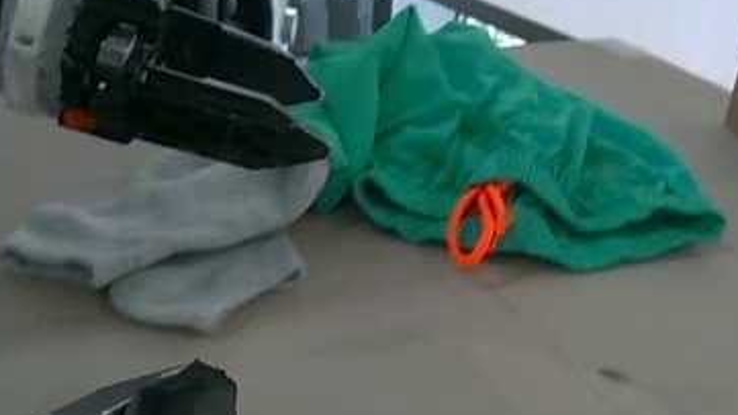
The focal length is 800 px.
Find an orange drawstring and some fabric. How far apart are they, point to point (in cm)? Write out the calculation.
Orange drawstring: at (491, 195), depth ≈ 42.4 cm
Fabric: at (428, 117), depth ≈ 48.2 cm
Difference in the image plane ≈ 6.4 cm
Depth difference = 48.2 - 42.4 = 5.8 cm
Straight-line distance = √(difference in the image plane² + depth difference²) = √(6.4² + 5.8²) = 8.6 cm
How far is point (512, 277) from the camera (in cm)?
40.3
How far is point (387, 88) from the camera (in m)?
0.49
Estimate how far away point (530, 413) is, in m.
0.32
